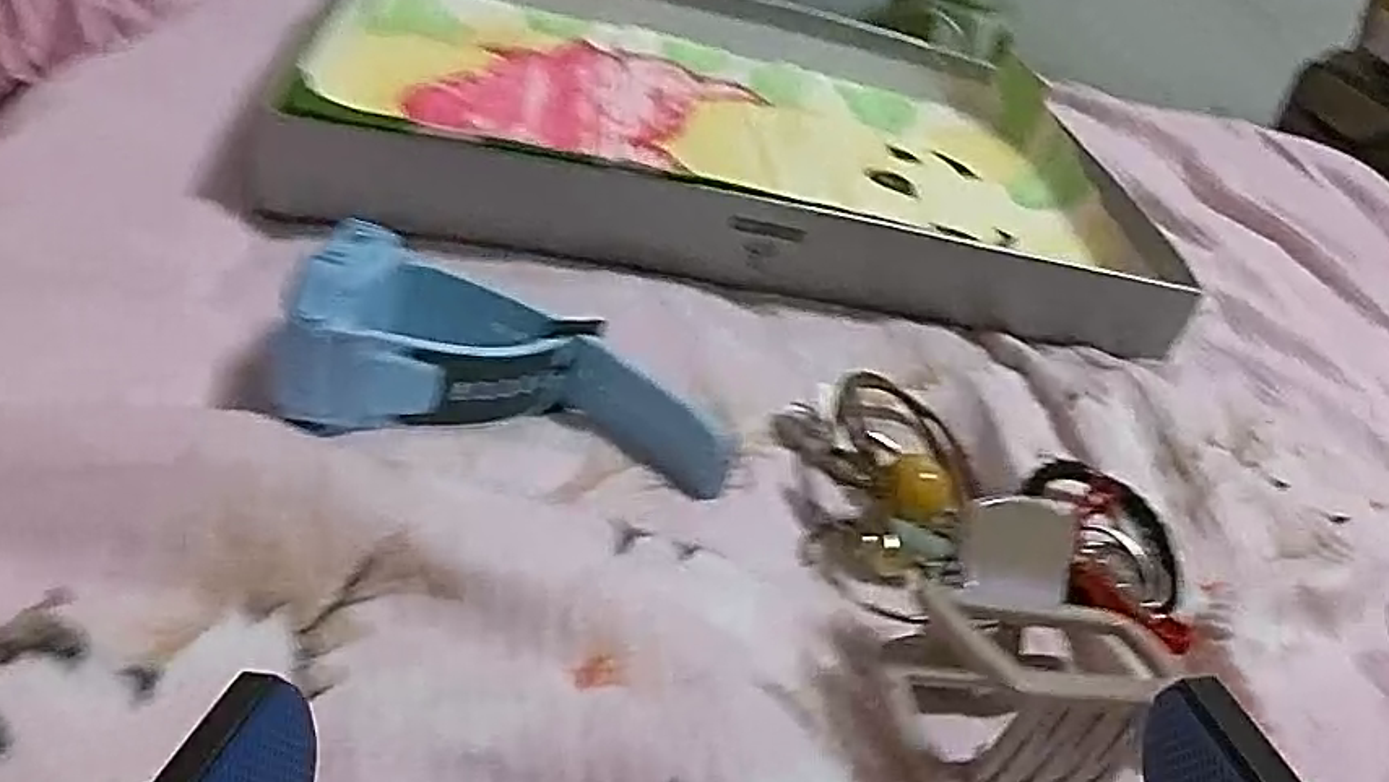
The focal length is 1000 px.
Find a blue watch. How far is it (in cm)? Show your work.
Location: (389, 342)
Opposite edges: (286, 309), (732, 448)
Span in pixels = sqrt((732 - 286)^2 + (448 - 309)^2) = 467 px
Actual span: about 10.2 cm
Distance from the camera = focal length * actual span / span in pixels = 1000 * 10.2 / 467 = 21.8 cm
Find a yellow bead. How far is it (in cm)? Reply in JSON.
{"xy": [912, 488], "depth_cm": 23.5}
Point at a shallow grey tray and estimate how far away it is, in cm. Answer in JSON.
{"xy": [442, 187], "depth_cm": 28.5}
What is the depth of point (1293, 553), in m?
0.269
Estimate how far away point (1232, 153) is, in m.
0.629
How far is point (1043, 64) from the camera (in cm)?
229.8
